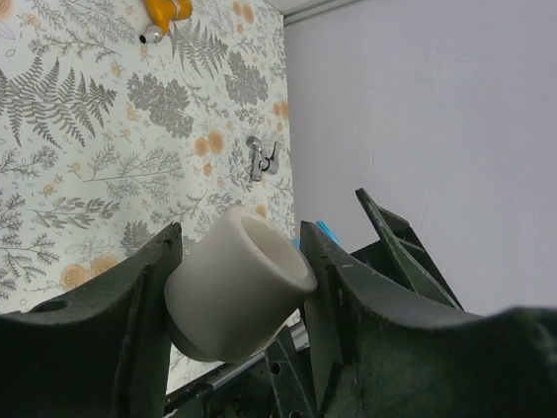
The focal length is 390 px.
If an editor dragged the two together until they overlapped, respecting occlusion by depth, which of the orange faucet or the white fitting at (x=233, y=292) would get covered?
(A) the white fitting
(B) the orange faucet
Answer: B
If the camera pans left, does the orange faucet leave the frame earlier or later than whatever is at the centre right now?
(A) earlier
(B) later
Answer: B
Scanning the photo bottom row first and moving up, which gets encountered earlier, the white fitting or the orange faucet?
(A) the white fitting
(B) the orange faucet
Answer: A
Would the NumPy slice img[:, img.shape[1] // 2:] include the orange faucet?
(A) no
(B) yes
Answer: A
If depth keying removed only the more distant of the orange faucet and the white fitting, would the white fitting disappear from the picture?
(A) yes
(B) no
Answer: B
